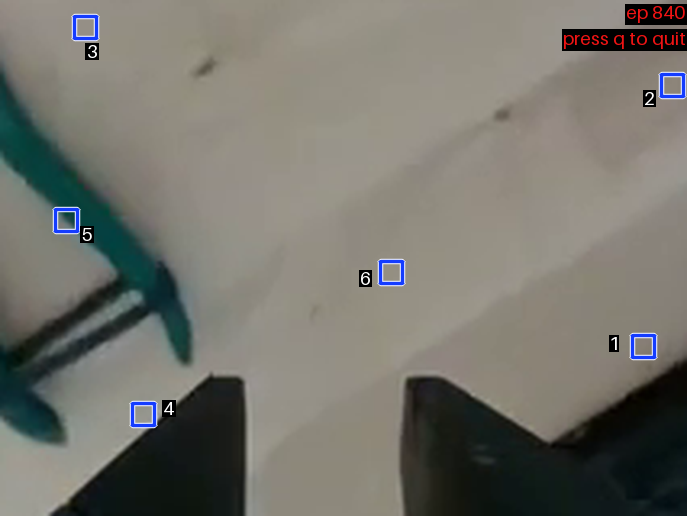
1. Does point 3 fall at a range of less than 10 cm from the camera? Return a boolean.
false
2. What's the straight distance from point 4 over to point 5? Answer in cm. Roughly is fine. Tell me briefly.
Straight-line distance, point 4 to point 5: 6 cm.
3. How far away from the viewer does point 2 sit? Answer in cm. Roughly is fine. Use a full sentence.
The camera depth at point 2 is 29 cm.
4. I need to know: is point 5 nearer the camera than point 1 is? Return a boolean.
true
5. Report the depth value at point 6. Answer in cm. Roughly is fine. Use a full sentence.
The camera depth at point 6 is 29 cm.
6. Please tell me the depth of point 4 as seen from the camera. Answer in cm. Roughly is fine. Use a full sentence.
The camera depth at point 4 is 28 cm.
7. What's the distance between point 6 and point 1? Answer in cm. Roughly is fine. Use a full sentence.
In the real scene, point 6 and point 1 are separated by 8 cm, point to point.
